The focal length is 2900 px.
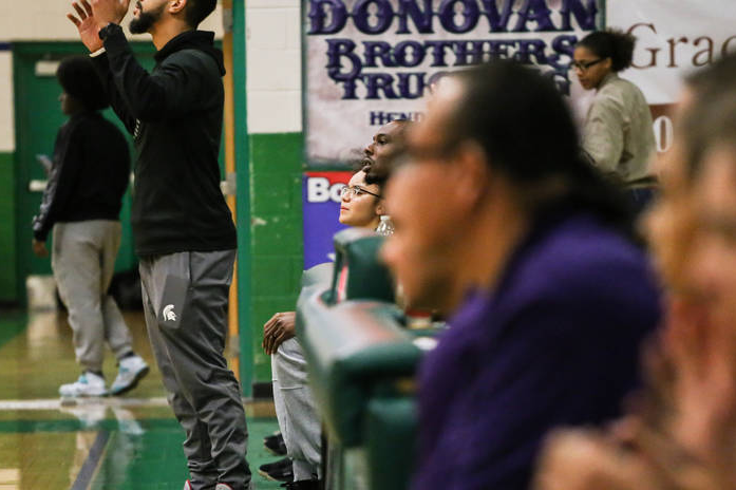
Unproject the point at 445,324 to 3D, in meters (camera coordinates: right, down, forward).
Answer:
(0.14, 0.15, 5.38)

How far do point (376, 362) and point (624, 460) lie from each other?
164 cm

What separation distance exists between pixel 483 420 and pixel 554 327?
0.14 m

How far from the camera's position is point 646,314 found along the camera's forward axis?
349cm

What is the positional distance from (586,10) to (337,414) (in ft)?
34.8

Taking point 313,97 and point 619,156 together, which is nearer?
point 619,156

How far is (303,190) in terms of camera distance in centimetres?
1503

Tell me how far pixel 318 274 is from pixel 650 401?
13.4ft

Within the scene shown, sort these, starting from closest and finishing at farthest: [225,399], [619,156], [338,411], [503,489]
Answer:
[503,489] → [338,411] → [225,399] → [619,156]

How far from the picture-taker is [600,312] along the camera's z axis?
136 inches

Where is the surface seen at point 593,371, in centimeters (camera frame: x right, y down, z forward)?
(27, 15, 341)

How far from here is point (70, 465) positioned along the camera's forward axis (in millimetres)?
11651

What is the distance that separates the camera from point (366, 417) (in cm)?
440

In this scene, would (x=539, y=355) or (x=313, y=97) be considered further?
(x=313, y=97)

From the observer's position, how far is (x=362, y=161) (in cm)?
1061

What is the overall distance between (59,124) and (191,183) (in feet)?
57.8

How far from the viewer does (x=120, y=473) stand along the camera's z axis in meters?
11.2

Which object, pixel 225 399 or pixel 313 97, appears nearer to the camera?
pixel 225 399

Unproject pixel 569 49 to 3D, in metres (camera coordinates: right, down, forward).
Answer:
(1.04, -1.01, 15.01)

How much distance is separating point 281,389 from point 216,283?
0.86m

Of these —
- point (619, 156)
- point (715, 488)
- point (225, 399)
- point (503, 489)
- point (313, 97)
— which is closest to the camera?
point (715, 488)

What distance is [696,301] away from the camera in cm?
298

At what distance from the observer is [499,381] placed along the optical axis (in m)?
3.44
